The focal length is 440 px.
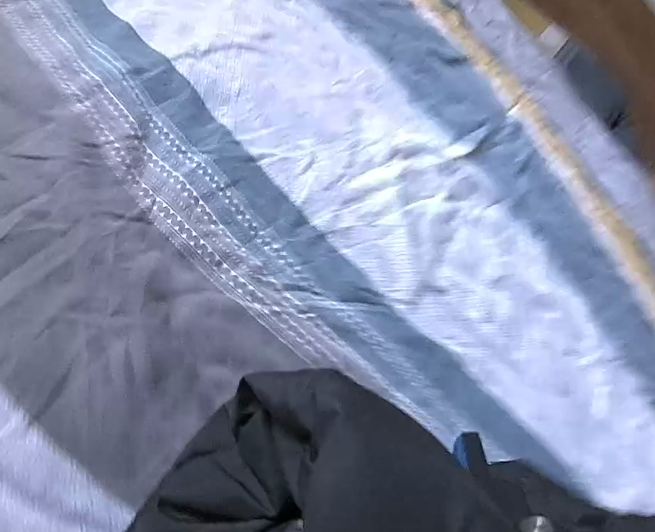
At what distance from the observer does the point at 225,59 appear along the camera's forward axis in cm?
37.2

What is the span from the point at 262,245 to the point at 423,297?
0.504 feet

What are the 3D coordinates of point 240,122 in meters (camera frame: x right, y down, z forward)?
(-0.075, -0.118, 0.347)

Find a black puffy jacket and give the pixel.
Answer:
(394, 493)

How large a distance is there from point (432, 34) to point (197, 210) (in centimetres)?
63.5

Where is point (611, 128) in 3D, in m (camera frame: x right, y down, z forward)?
(0.822, -0.452, 1.088)

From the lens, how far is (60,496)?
16.0 centimetres

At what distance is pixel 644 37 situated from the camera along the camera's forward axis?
955 mm

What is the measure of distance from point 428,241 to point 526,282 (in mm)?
175

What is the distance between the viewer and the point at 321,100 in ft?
1.389

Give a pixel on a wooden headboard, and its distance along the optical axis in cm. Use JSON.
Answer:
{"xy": [638, 49], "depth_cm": 98.8}

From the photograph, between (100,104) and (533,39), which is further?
(533,39)

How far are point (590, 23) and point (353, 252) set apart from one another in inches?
49.04

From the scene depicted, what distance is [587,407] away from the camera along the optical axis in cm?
46.9

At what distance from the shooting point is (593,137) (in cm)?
97.3

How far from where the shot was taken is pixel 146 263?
0.248 metres

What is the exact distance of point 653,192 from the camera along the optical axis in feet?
3.352

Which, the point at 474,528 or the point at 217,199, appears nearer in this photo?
the point at 474,528

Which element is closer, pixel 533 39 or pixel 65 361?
pixel 65 361
